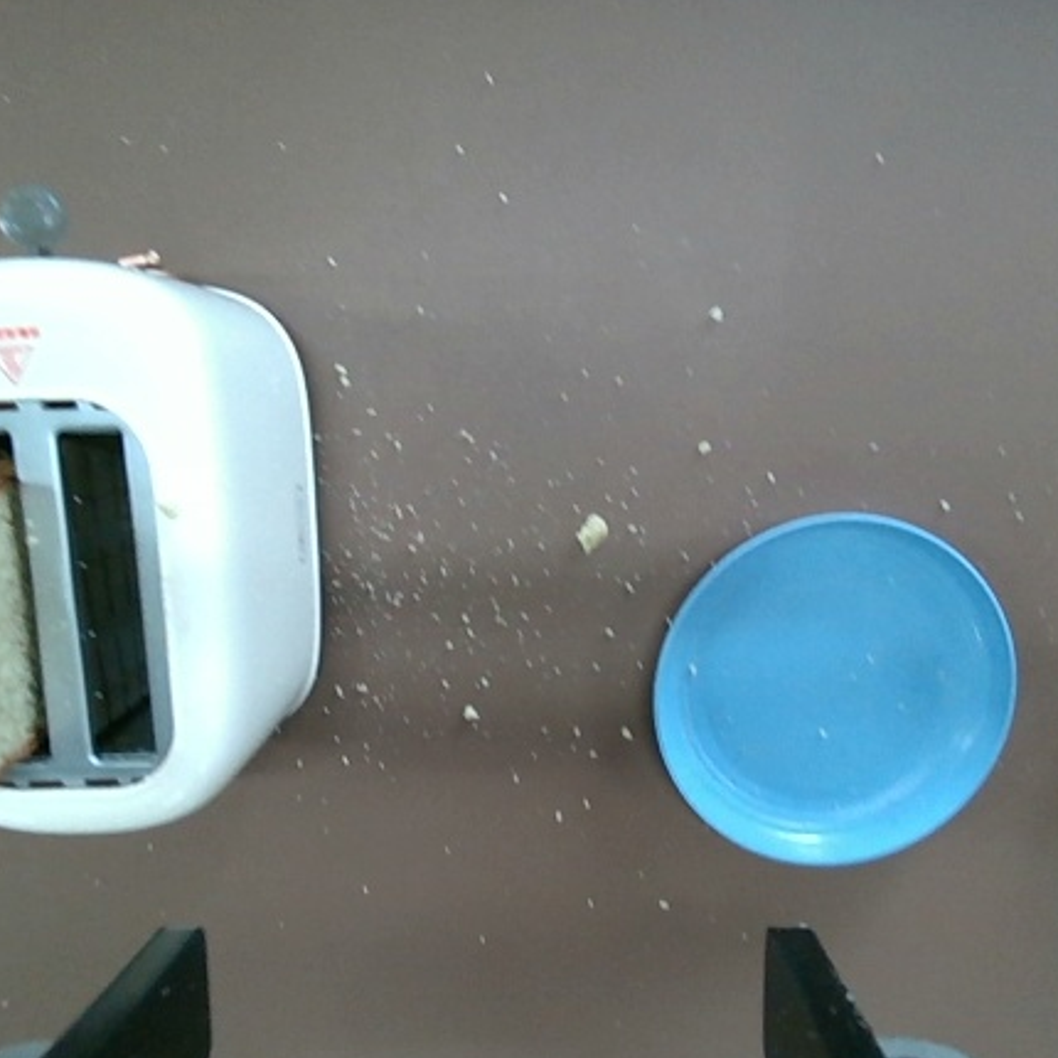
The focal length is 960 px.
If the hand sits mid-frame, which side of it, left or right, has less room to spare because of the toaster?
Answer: Left
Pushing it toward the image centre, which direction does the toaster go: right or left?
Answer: Right
